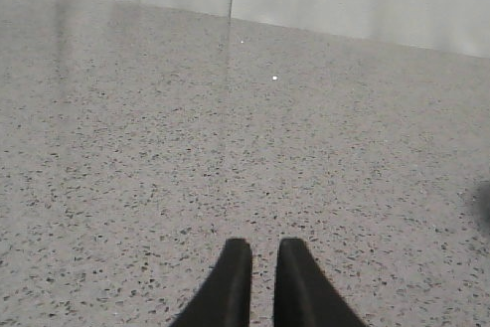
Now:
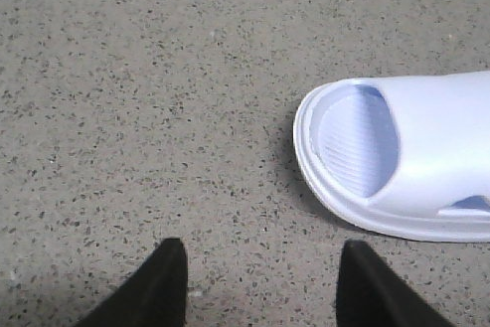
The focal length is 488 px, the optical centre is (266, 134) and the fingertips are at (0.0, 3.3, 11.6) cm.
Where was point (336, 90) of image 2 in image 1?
out of view
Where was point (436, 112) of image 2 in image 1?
out of view
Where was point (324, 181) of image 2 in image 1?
out of view
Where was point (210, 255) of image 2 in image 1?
[425, 267]
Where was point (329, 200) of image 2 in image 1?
out of view
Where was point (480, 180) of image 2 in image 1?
out of view
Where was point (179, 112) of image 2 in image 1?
[378, 175]
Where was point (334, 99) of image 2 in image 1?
out of view
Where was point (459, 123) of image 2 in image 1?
out of view
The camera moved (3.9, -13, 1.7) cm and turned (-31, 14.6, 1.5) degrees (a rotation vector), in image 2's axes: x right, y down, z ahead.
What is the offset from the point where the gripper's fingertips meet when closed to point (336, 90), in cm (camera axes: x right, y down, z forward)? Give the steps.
Match in image 1: out of view, so can't triangulate
Depth by eye ≈ 27.6 cm
Right of the camera = (x - centre x) × depth / focal length = (336 - 266) × 27.6 / 488 = 4.0 cm
Down from the camera = (y - centre y) × depth / focal length = (90 - 134) × 27.6 / 488 = -2.5 cm
Offset = (right, down, depth) - fingertips = (4.0, -2.5, 27.6) - (0.0, 3.3, 11.6) = (4.0, -5.8, 16.0) cm
If I closed now, would that point be between the fingertips? no
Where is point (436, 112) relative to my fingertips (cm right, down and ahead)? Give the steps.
Match in image 1: out of view, so can't triangulate
Depth by eye ≈ 26.0 cm
Right of the camera = (x - centre x) × depth / focal length = (436 - 266) × 26.0 / 488 = 9.1 cm
Down from the camera = (y - centre y) × depth / focal length = (112 - 134) × 26.0 / 488 = -1.2 cm
Offset = (right, down, depth) - fingertips = (9.1, -1.2, 26.0) - (0.0, 3.3, 11.6) = (9.1, -4.5, 14.4) cm
If I closed now, would that point be between the fingertips? no
